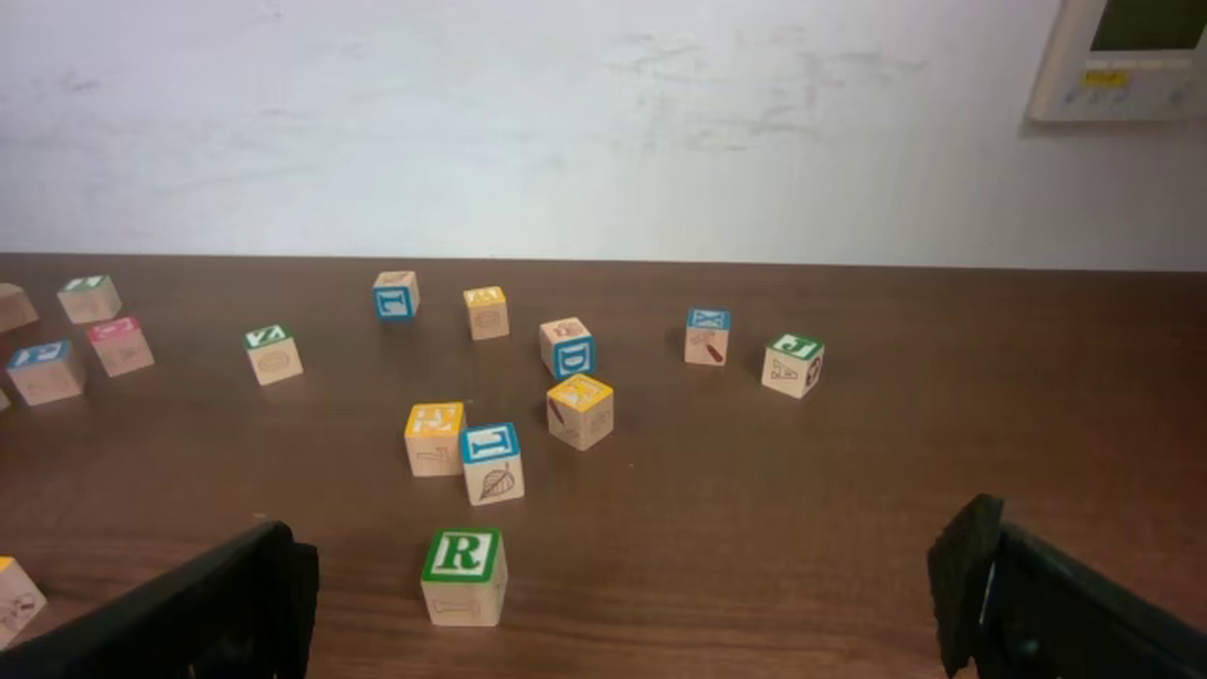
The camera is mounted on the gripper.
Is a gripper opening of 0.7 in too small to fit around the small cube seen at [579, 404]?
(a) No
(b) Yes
b
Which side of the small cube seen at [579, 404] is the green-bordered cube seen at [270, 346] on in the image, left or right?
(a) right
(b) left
b
